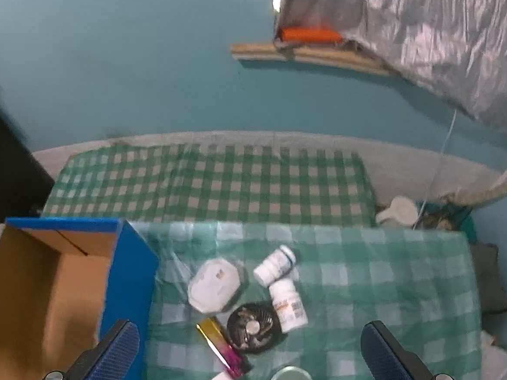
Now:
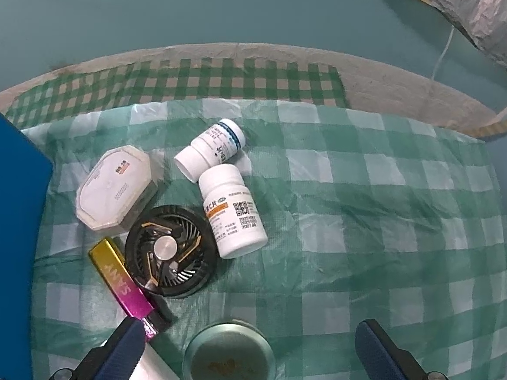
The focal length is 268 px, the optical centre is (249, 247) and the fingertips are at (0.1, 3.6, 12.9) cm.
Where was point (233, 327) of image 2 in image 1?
[291, 367]
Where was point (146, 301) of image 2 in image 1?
[236, 356]
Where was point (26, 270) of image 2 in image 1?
[143, 332]
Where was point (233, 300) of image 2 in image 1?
[287, 356]
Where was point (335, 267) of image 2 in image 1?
[346, 336]
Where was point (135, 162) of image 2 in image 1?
[228, 272]
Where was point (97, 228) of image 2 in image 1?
[205, 311]
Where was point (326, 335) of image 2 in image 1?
[341, 376]
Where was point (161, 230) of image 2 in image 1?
[249, 316]
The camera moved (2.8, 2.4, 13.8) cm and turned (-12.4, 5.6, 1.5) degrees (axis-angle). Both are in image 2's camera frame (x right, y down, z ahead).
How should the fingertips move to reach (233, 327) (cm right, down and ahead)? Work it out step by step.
Same point in image 1: (291, 367)
Lens distortion: too large to triangulate
Depth ≈ 11.7 cm
Right of the camera = (x - centre x) · depth / focal length = (233 - 249) · 11.7 / 268 = -0.7 cm
Down from the camera = (y - centre y) · depth / focal length = (327 - 247) · 11.7 / 268 = 3.5 cm
From the fingertips = (right, down, depth) - fingertips = (-0.7, 3.5, 11.7) - (0.1, 3.6, 12.9) = (-0.8, -0.1, -1.2) cm
Between the fingers? yes
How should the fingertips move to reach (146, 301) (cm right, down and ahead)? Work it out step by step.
Same point in image 1: (236, 356)
Lens distortion: too large to triangulate
Depth ≈ 16.7 cm
Right of the camera ≈ -6.8 cm
Down from the camera ≈ 3.6 cm
From the fingertips = (right, down, depth) - fingertips = (-6.8, 3.6, 16.7) - (0.1, 3.6, 12.9) = (-6.9, 0.0, 3.8) cm
Between the fingers? no
